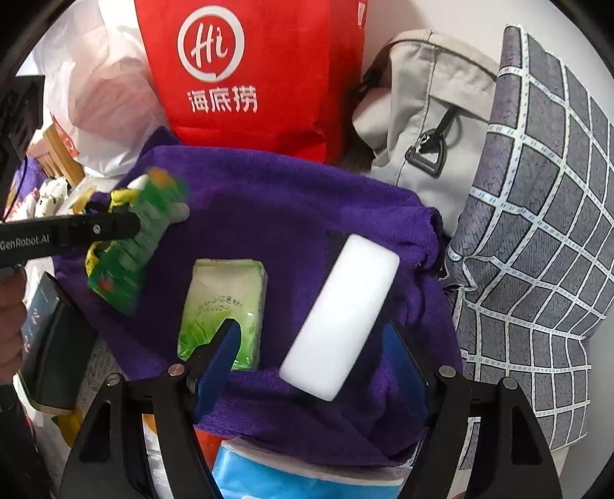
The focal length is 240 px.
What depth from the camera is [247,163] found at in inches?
8.58

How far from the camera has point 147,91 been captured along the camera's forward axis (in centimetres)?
20.9

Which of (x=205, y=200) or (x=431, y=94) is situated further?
(x=205, y=200)

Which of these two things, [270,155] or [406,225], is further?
[270,155]

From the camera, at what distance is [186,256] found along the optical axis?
192 mm

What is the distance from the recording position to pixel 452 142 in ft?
0.477

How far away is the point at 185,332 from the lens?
0.135 metres

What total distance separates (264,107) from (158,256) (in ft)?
0.561

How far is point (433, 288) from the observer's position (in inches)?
5.63

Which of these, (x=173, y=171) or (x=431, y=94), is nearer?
(x=431, y=94)

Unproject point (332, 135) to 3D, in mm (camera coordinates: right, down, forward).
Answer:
(20, -122, 207)

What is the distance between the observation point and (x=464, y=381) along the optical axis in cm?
6.3

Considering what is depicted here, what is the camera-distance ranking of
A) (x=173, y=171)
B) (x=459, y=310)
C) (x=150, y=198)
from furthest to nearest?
1. (x=173, y=171)
2. (x=150, y=198)
3. (x=459, y=310)

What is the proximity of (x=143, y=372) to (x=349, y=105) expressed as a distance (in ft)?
0.947

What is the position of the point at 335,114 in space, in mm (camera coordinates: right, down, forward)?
(21, -136, 188)

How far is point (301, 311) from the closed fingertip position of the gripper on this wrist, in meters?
0.038

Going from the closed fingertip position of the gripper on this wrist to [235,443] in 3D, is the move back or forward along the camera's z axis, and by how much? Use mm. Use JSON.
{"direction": "back", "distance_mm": 50}

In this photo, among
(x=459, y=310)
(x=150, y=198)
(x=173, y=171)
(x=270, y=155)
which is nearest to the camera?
(x=459, y=310)

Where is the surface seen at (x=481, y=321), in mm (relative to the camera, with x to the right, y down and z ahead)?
(132, 47, 145)

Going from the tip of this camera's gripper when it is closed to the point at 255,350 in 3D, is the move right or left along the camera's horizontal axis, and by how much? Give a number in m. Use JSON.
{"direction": "left", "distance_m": 0.035}

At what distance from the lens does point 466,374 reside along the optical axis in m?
0.120

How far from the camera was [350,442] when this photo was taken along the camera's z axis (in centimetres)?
8.6

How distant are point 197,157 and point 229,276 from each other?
16.7cm

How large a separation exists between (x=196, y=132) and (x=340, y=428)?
31.8 cm

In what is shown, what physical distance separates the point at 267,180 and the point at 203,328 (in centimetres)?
15.3

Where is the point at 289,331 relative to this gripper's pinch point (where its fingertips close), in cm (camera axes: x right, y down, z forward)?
(-1.7, 1.2, 2.9)

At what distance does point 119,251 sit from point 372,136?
0.245 m
